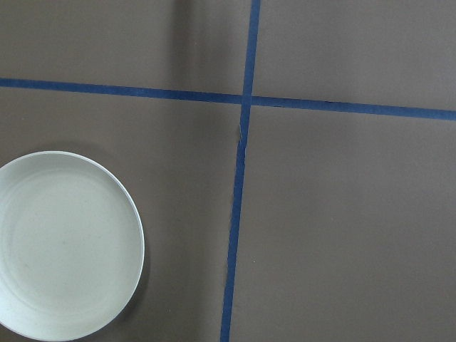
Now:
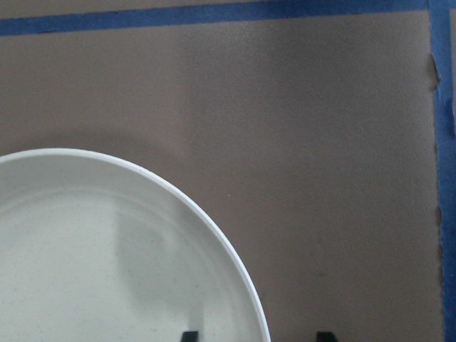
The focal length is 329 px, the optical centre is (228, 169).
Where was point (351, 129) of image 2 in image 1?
[199, 155]
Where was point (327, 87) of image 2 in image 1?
[190, 134]
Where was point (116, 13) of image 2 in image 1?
[96, 86]
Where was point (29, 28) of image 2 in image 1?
[53, 87]
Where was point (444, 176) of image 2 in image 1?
[237, 181]
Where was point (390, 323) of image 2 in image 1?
[205, 244]
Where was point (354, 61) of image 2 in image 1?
[204, 124]
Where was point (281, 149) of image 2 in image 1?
[167, 160]
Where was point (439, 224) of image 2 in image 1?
[232, 203]
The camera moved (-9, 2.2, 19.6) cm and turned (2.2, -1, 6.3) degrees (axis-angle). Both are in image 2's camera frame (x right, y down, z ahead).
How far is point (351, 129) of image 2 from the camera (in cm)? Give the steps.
In image 1: (199, 155)
Lens distortion: small
Without the rotation = (199, 155) rotated by (-2.2, 1, -6.3) degrees = (204, 171)
Parallax in x = 204 − 351 = -147 px
Pixels from centre = 204 − 228 = -24 px
Depth = (focal length × move right − pixels from centre × move ahead) ÷ parallax = (329 × (-9) − (-24) × 19.6) ÷ (-147) = (-2961 − (-470.4)) ÷ (-147) = -2490.6 ÷ (-147) = 16.9 cm
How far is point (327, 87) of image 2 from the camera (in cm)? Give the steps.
In image 1: (190, 134)
Lens distortion: small
Without the rotation = (190, 134) rotated by (-2.2, 1, -6.3) degrees = (193, 151)
Parallax in x = 193 − 327 = -134 px
Pixels from centre = 193 − 228 = -35 px
Depth = (focal length × move right − pixels from centre × move ahead) ÷ parallax = (329 × (-9) − (-35) × 19.6) ÷ (-134) = (-2961 − (-686)) ÷ (-134) = -2275 ÷ (-134) = 17.0 cm
